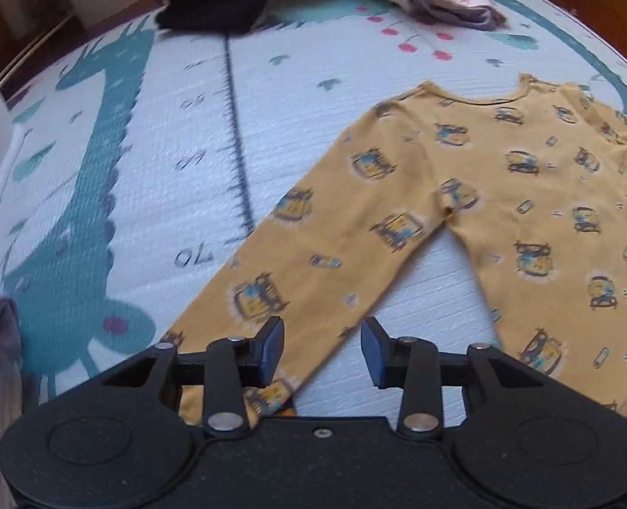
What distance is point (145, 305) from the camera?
21.9 centimetres

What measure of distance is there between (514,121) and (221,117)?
11.66 inches

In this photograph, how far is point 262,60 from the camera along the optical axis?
356mm

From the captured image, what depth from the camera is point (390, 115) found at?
0.28 metres

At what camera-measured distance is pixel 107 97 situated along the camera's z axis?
380 millimetres

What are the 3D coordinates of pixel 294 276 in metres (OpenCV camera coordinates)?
(-0.012, 0.014, 0.215)

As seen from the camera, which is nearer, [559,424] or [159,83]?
[559,424]

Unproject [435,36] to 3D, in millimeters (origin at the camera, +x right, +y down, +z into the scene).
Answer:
(166, -300, 359)

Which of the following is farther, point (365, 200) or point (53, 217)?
point (53, 217)

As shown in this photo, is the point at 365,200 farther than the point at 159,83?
No

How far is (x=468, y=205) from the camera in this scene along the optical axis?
0.23 m

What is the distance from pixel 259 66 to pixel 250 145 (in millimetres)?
146

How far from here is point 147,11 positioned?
61.1cm

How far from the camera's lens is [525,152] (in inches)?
9.67

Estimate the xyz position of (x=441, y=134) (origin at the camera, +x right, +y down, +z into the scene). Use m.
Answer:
(0.113, -0.106, 0.263)

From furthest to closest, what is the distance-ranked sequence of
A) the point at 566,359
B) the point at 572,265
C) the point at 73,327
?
the point at 73,327
the point at 572,265
the point at 566,359

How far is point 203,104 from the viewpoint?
325 mm

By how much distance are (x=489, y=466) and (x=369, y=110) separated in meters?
0.29

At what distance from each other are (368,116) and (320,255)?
14.3cm

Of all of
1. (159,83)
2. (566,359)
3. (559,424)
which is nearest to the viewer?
(559,424)

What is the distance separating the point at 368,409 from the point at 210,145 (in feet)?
0.85

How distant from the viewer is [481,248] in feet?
0.68

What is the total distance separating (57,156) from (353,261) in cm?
41.5
